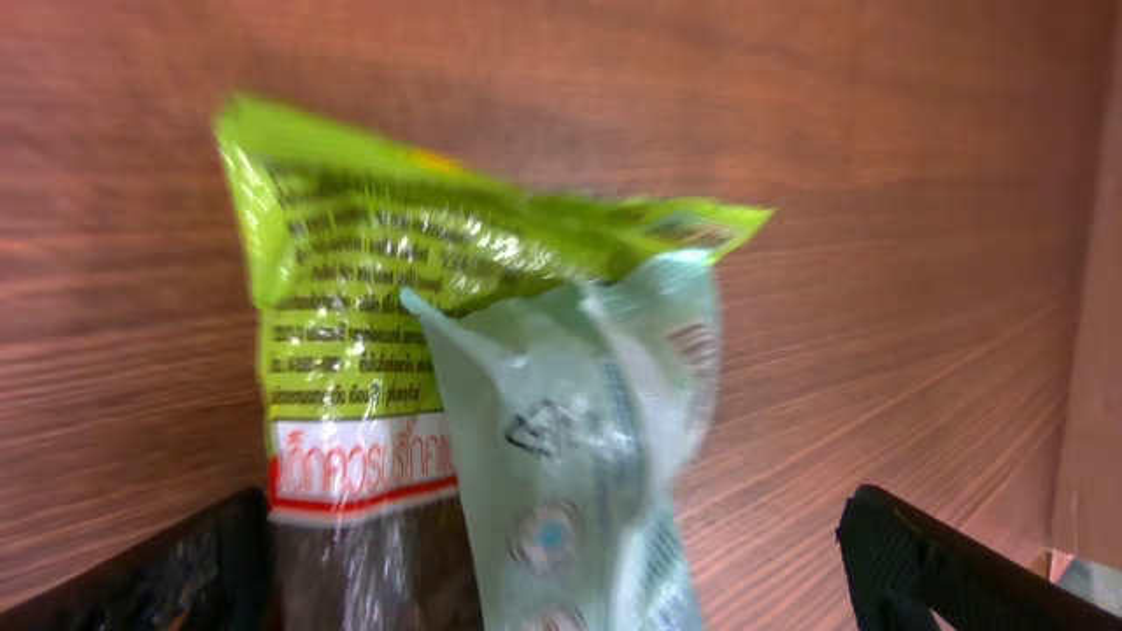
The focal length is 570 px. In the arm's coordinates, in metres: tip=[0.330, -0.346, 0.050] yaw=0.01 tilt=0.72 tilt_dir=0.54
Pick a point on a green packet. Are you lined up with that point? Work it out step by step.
Green packet: at (372, 219)
Where the gripper would land if lowered vertically: (555, 517)
Error right in the image ≈ -0.022 m
Error up in the image ≈ 0.049 m
Image right, in the arm's axes = (cos(yaw), sin(yaw)) = (cos(0.01), sin(0.01)) = (1.000, 0.010)
Image up, in the arm's axes = (-sin(yaw), cos(yaw)) = (-0.010, 1.000)
Move = error right × image right + error up × image up = -0.022 × (1.000, 0.010) + 0.049 × (-0.010, 1.000) = (-0.022, 0.049) m
Goal = tip + move = (0.330, -0.346) + (-0.022, 0.049) = (0.308, -0.297) m
Distance to move = √((-0.022)² + 0.049²) = 0.054 m
Lined up (within 0.02 m)? 0.054 ≥ 0.02, so no
